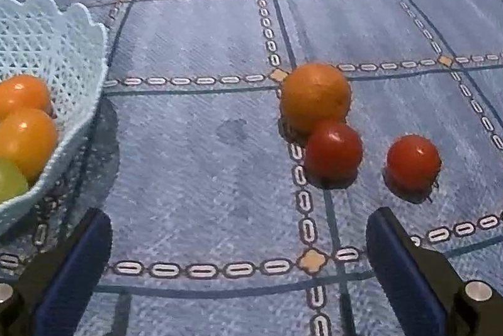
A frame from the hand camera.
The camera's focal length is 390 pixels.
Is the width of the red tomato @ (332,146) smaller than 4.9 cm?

Yes.

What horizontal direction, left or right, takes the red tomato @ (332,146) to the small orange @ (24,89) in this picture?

Left.

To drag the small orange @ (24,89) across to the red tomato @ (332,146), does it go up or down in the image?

Down.

